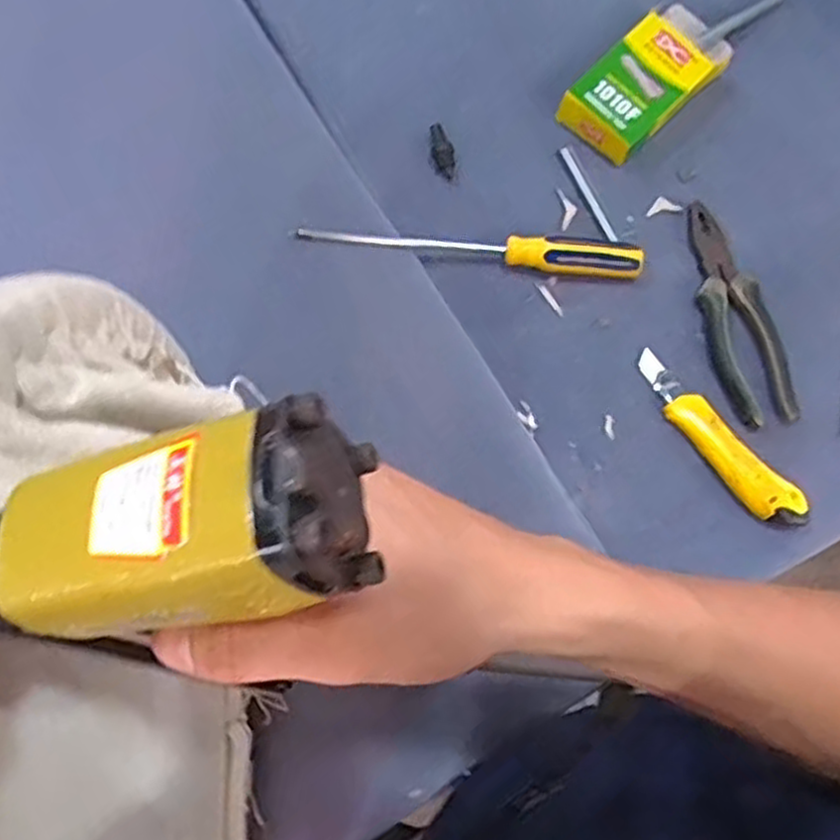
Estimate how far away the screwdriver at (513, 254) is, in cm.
66.2
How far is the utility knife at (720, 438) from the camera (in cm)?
63.1
